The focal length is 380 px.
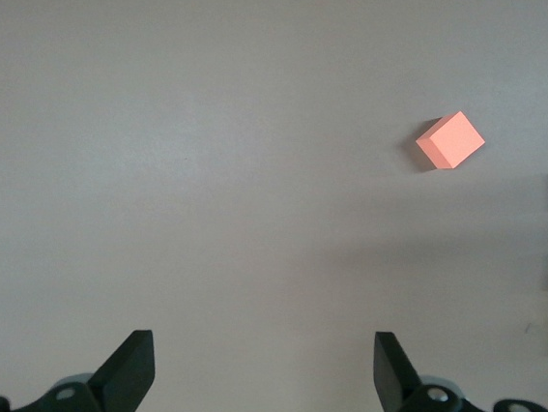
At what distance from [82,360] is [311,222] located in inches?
18.88

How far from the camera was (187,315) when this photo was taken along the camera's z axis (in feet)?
2.157

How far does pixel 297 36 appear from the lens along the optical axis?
23.69 inches

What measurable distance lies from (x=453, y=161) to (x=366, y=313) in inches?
11.43

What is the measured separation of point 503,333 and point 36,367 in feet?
2.733

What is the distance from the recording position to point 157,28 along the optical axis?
2.010ft

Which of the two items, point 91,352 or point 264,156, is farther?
point 91,352

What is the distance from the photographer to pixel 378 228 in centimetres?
62.5

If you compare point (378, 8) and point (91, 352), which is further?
point (91, 352)

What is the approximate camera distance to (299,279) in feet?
2.101

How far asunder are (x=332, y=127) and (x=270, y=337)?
375mm

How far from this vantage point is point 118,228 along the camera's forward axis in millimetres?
649

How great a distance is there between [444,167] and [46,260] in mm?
684

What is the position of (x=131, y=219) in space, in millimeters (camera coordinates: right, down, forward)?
(-242, 23, 646)

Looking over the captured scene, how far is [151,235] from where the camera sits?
0.647 meters

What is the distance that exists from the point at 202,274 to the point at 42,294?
0.289m

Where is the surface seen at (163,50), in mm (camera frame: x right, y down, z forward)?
(-178, -252, 615)

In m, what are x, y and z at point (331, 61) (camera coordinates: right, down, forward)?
(0.092, -0.233, 0.603)

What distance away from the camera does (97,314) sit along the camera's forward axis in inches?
26.22

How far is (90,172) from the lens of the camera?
64.2cm
